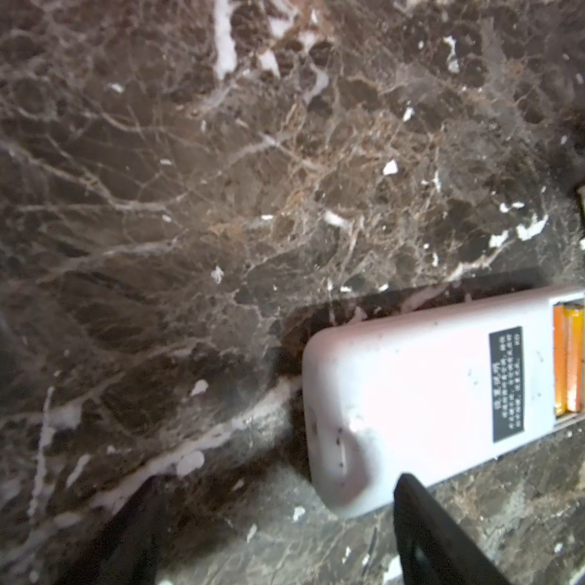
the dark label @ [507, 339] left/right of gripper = right
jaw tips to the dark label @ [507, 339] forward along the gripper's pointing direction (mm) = 40
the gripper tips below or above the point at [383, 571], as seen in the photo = above
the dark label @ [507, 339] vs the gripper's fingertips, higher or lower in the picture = higher
